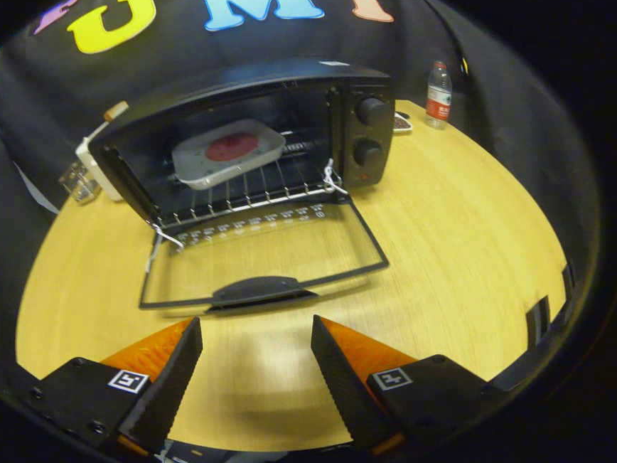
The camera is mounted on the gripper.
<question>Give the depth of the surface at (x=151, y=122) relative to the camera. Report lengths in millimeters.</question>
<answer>It's roughly 138 millimeters from the lens.</answer>
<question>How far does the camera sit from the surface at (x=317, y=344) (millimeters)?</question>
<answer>It's roughly 133 millimeters from the lens.</answer>
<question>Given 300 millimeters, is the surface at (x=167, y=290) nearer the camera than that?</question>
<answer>Yes.</answer>
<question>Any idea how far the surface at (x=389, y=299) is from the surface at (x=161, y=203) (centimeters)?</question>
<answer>It's about 29.1 centimeters.</answer>
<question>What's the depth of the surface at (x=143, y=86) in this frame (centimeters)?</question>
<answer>Depth: 34.9 centimeters.</answer>
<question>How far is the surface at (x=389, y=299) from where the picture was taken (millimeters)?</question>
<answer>The surface at (x=389, y=299) sits about 214 millimeters away.</answer>
